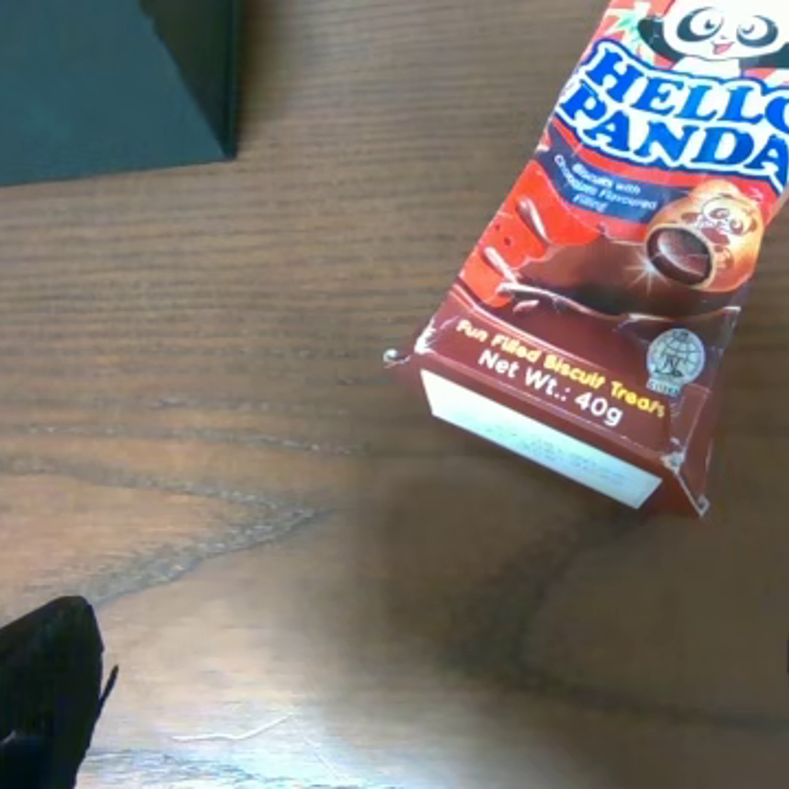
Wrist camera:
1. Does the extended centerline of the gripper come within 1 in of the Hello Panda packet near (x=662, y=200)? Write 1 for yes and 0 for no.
0
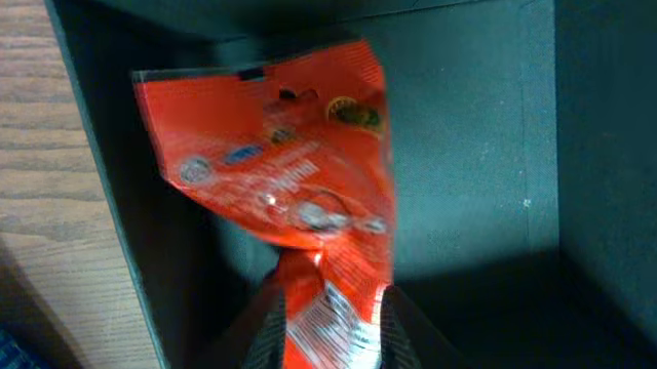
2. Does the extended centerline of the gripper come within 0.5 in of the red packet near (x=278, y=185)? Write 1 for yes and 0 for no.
0
